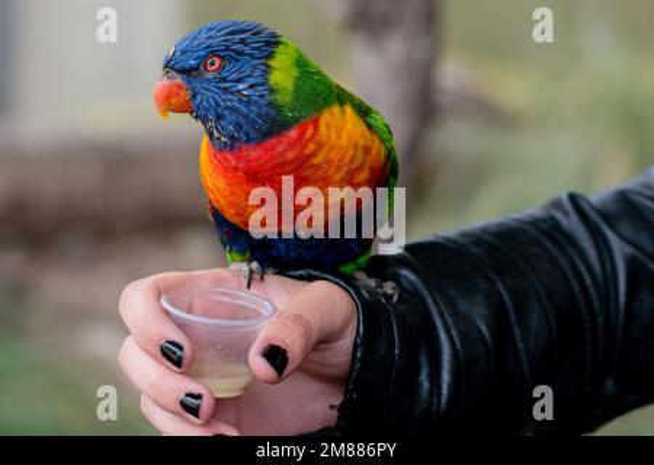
depth of the rainbow lorikeet: 0.592 m
the clear plastic cup depth: 0.535 m
estimated width of the rainbow lorikeet: 0.075 m
the clear plastic cup span across: 0.045 m
